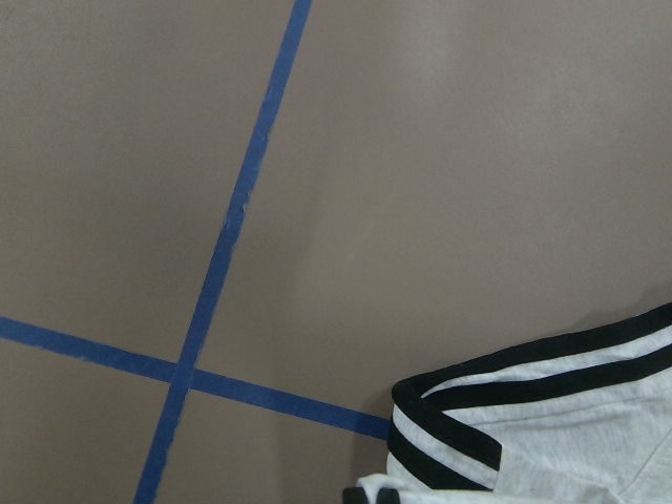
Guess how far point column 506, row 296 is from the lens. Report lengths in centimeters. Format: JSON
Answer: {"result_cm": 26.4}
Between point column 527, row 282 and point column 411, row 300, how far is it (centimeters)? Format: JSON
Answer: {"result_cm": 6.5}
How far does the camera sit from point column 506, row 328 (centimeters)? Format: JSON
Answer: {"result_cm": 26.0}
What's the range from the camera to point column 61, row 460 (centimeters)? Format: JSON
Answer: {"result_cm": 23.2}
